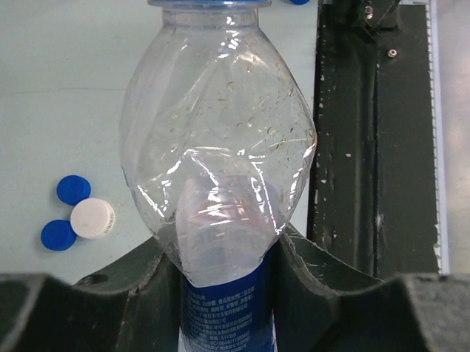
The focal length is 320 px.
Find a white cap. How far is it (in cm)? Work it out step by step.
Pixel: (92, 217)
Endpoints: (70, 218), (114, 218)
Span in pixels = 114 - 70 = 44 px
Actual span ~ 4.2 cm
Depth = focal length * actual span / span in pixels = 320 * 4.2 / 44 = 30.5 cm
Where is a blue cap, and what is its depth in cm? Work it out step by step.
Pixel: (72, 188)
Endpoints: (56, 190), (90, 190)
Span in pixels = 90 - 56 = 34 px
Actual span ~ 3.3 cm
Depth = focal length * actual span / span in pixels = 320 * 3.3 / 34 = 31.1 cm
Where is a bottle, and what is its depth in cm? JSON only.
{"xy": [218, 132], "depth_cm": 9.1}
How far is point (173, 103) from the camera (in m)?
0.09
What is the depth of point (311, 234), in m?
0.31
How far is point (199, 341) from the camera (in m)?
0.11
